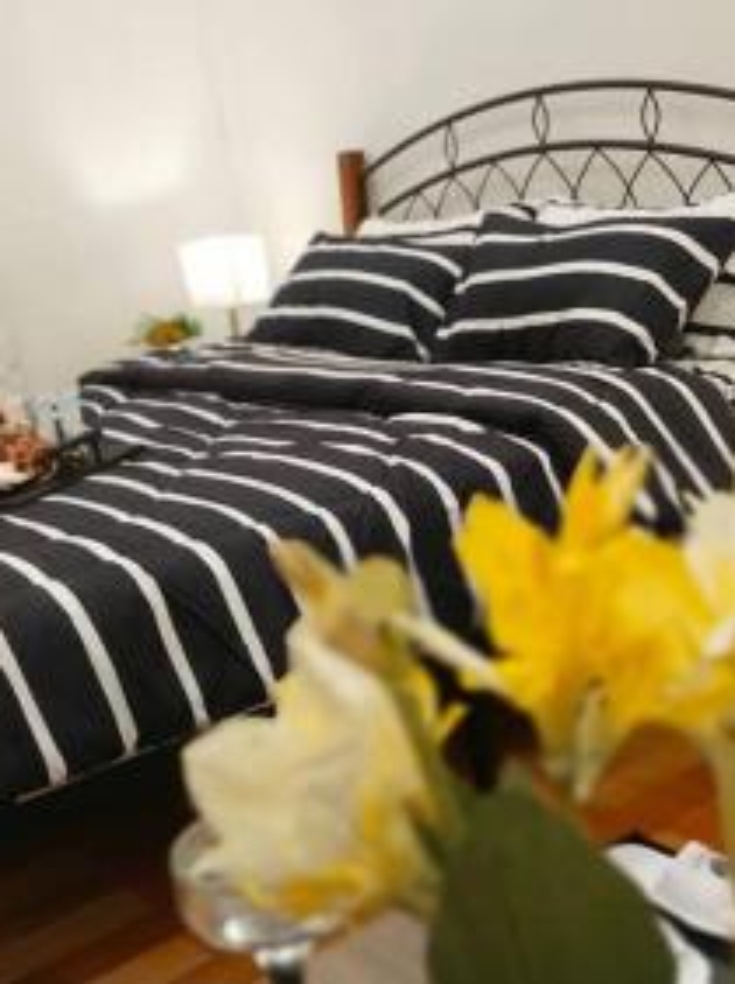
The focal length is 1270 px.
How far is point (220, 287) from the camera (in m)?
3.688
